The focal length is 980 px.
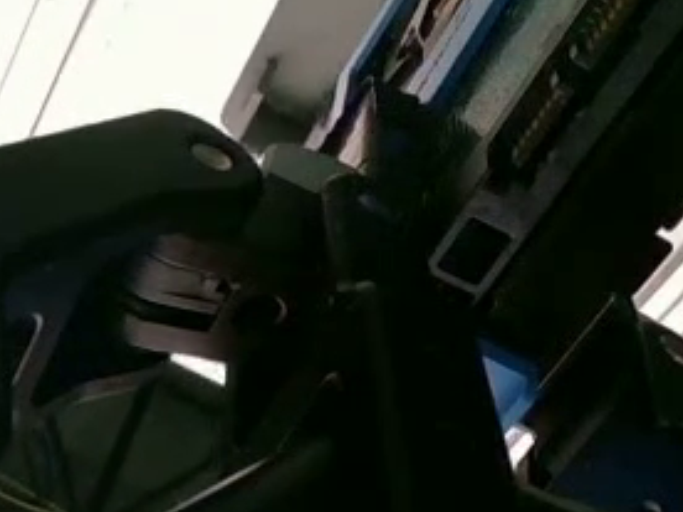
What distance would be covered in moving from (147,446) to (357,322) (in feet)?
5.33

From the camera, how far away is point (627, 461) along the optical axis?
109 millimetres

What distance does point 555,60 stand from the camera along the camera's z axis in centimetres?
11.6

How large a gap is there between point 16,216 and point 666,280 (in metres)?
0.50

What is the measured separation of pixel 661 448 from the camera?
0.10 meters

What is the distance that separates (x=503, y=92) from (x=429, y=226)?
21 mm

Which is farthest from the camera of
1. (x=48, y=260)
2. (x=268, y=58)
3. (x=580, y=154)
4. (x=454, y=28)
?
(x=268, y=58)

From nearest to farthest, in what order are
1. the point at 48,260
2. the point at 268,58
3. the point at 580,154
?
1. the point at 48,260
2. the point at 580,154
3. the point at 268,58

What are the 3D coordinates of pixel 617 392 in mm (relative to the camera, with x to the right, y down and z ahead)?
(34, 17, 118)

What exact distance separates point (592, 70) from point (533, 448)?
0.05 metres

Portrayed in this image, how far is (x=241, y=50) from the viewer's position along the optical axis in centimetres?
50.4

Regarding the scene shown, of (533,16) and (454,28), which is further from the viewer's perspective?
(454,28)

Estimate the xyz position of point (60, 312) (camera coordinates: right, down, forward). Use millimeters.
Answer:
(-28, 6, 100)

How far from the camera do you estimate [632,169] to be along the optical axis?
0.11m

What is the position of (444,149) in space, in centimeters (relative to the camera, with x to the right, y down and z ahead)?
(1.5, -1.5, 14.2)

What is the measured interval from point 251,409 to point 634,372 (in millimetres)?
46

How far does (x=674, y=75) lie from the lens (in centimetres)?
10.8

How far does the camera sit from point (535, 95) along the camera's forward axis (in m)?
0.12

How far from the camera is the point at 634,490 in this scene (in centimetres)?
10.5

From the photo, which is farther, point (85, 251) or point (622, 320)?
point (622, 320)

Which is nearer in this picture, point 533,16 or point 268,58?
point 533,16

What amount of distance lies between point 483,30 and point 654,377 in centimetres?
6.4

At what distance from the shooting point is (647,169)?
114 millimetres
